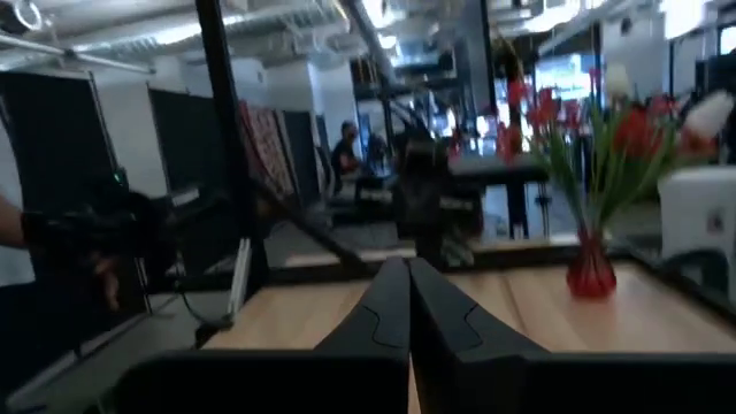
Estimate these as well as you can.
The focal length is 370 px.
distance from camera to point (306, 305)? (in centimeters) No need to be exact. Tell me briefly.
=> Depth: 68 centimeters.
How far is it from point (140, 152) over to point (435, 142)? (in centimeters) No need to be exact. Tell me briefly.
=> Roughly 325 centimeters.
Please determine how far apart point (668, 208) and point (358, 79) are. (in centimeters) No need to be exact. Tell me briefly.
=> Roughly 378 centimeters.
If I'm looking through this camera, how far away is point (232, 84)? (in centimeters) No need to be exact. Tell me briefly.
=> Maybe 73 centimeters.
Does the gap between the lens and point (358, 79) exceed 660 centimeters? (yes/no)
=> no
